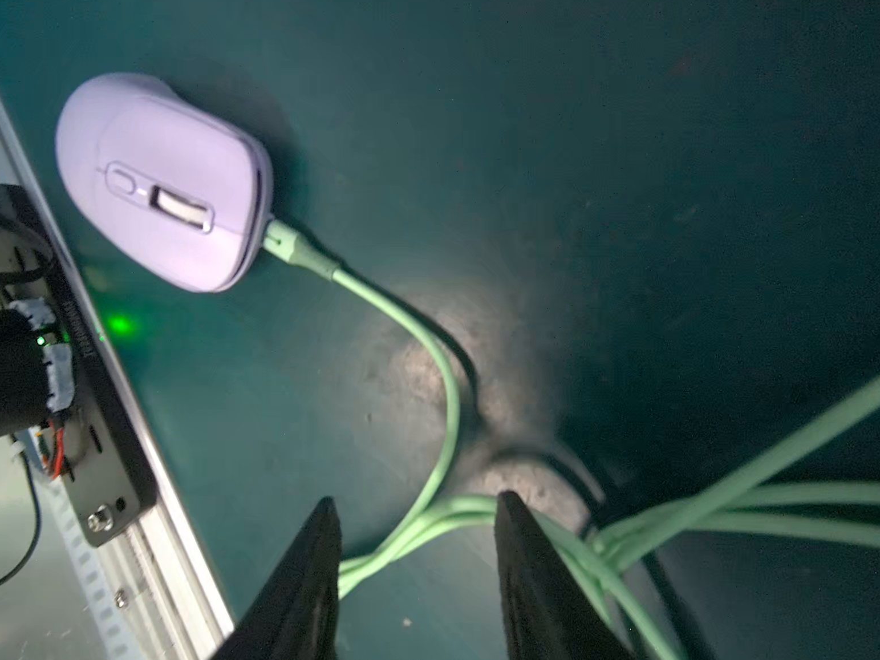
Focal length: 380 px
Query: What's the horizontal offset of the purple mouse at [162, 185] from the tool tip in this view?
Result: Left 3.2 in.
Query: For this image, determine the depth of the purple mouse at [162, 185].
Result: 5.0 in.
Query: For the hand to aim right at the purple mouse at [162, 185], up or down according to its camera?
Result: Up.
